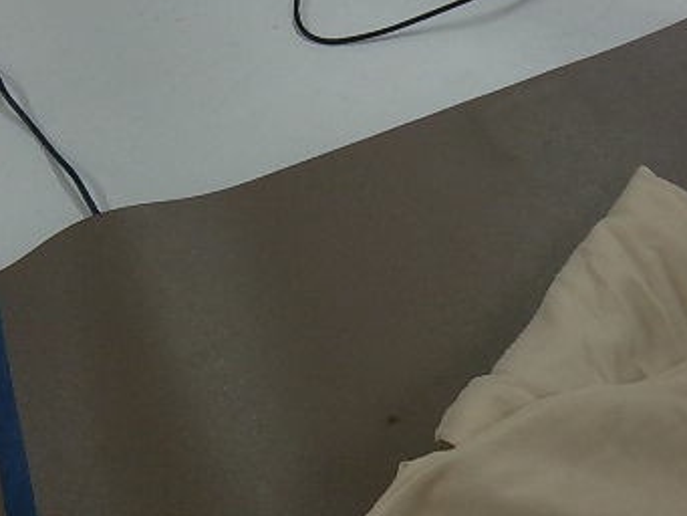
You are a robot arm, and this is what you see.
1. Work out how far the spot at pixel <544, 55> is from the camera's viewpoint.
About 21.0 inches from the camera.
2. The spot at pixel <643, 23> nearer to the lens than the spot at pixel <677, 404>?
nope
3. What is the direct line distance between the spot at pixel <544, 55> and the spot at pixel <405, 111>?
approx 3.4 inches
